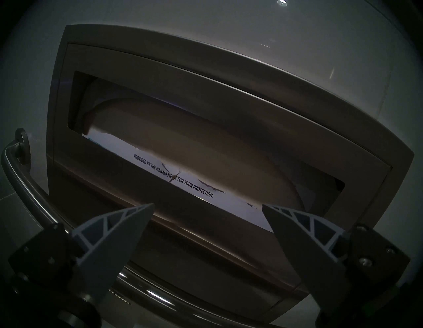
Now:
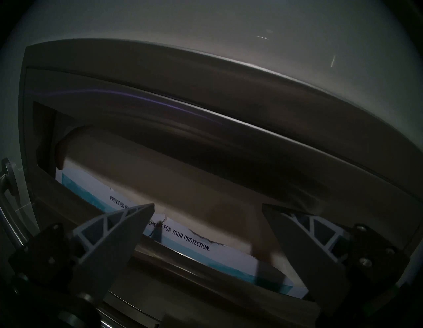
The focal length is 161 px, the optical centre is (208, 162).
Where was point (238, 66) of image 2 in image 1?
[244, 59]
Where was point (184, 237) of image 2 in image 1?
[194, 186]
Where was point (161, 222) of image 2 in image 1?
[176, 175]
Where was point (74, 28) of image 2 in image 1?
[122, 17]
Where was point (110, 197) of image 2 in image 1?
[134, 155]
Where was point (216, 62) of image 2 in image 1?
[231, 55]
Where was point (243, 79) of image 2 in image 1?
[247, 66]
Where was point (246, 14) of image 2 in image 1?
[252, 28]
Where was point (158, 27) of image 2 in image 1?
[193, 29]
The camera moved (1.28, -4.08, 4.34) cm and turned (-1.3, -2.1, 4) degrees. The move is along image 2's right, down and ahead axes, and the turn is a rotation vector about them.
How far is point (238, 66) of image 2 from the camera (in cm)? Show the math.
Match in image 1: (244, 59)
Lens distortion: too large to triangulate
Depth by eye ~ 7.4 cm
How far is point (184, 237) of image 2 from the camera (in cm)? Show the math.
Match in image 1: (194, 186)
Lens distortion: small
Without the rotation = (194, 186) rotated by (1.3, 2.1, -4) degrees = (202, 183)
Parallax in y = 183 - 237 = -54 px
Pixels from centre = 183 - 162 = 21 px
Depth = (focal length * move down - pixels from centre * move ahead) / parallax = (161 * (-4.08) - 21 * 4.34) / (-54) = (-656.88 - 91.14) / (-54) = -748.02 / (-54) = 13.9 cm
